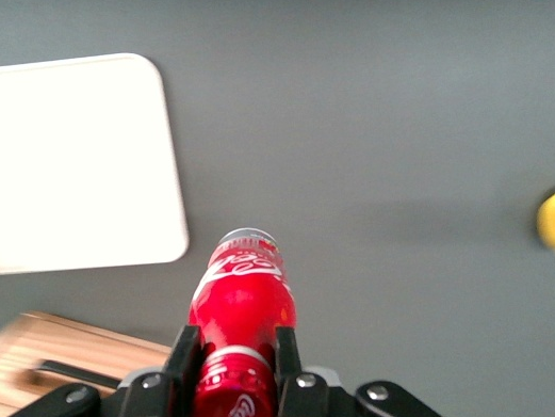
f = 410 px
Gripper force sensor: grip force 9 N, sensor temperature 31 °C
> What's the z-distance of pixel (454, 122) from the camera?
approx. 494 millimeters
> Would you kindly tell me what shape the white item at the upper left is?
The visible part is a flat rectangle with rounded corners.
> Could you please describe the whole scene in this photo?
A black gripper is around a red drink container with white lettering, above a plain grey surface. A white, flat item lies at the upper left, and part of a wooden item with a dark handle-like piece is at the lower left. A yellow object is partly visible at the right edge.
> At what distance from the camera does the bottle at (238, 303) appear?
approx. 152 millimeters
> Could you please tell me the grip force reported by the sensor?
The reported grip force is 9 N.
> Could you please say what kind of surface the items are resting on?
They are resting on a smooth, plain grey surface.
